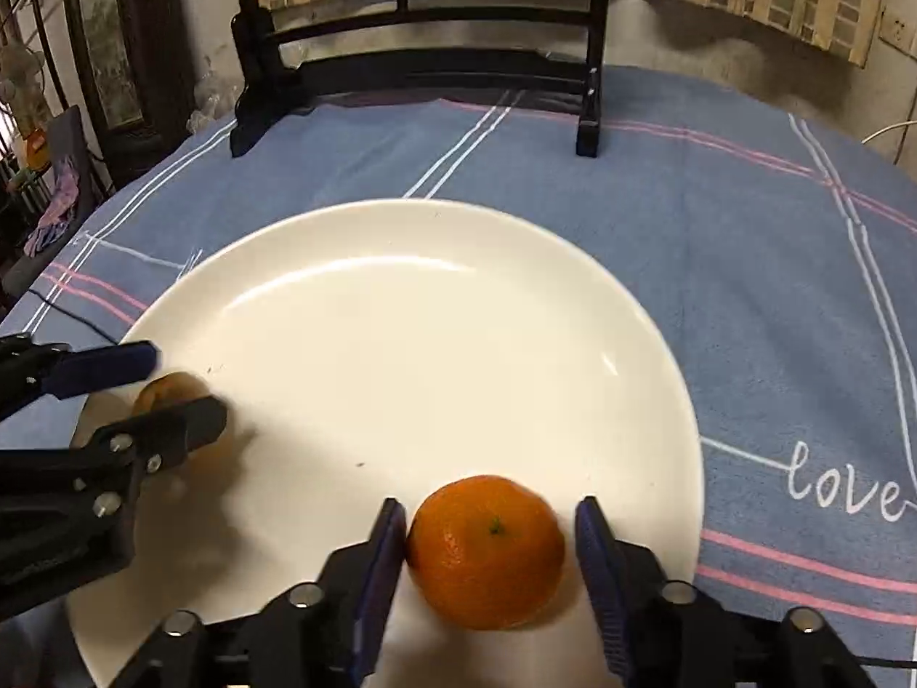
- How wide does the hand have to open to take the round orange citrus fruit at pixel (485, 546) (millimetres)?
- 41 millimetres
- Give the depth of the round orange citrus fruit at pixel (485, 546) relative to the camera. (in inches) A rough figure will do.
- 4 inches
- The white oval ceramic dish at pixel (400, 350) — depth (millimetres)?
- 186 millimetres
